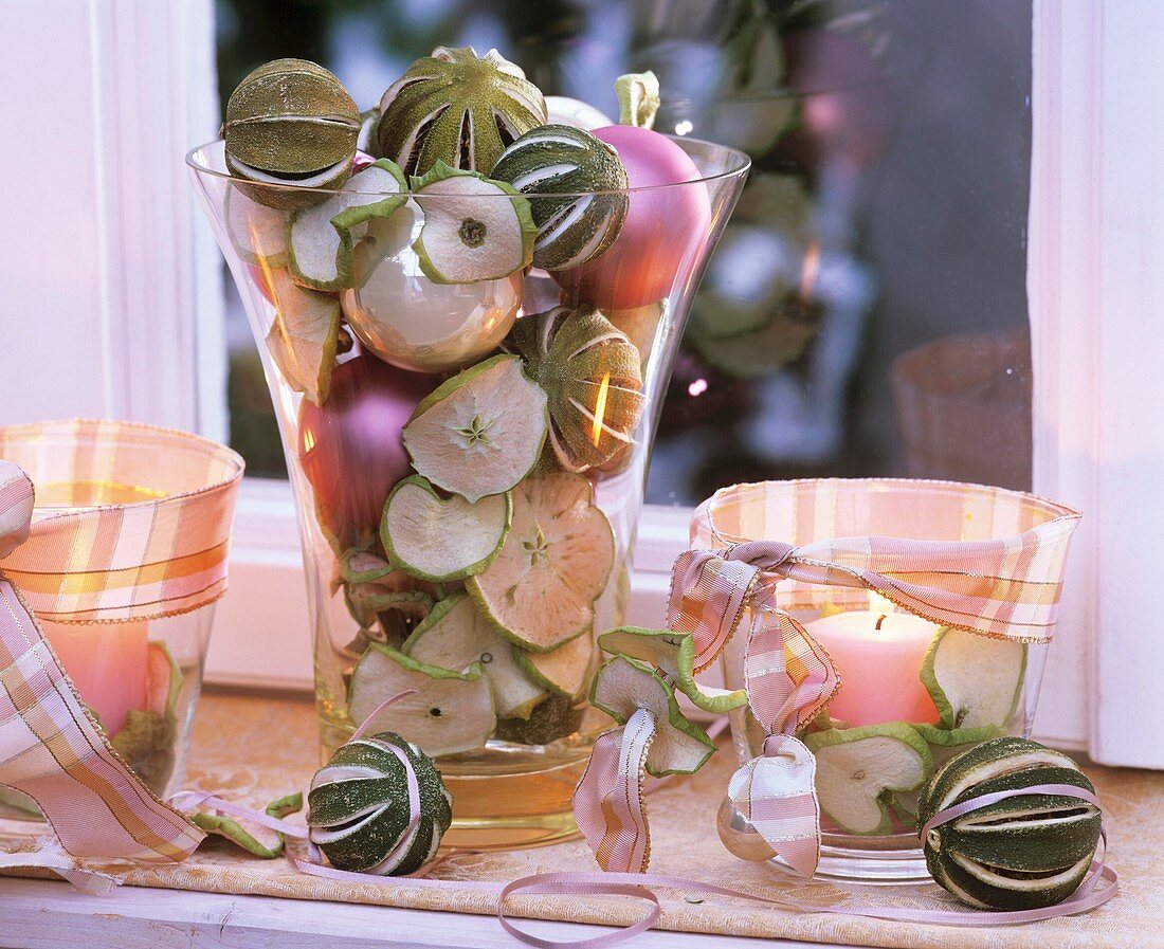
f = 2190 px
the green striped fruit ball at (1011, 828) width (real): 0.060 m.
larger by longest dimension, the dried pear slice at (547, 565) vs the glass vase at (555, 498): The glass vase.
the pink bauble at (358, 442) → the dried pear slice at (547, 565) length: 0.081 m.
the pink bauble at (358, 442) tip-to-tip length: 0.064 m.
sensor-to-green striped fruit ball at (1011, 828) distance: 0.713 m.
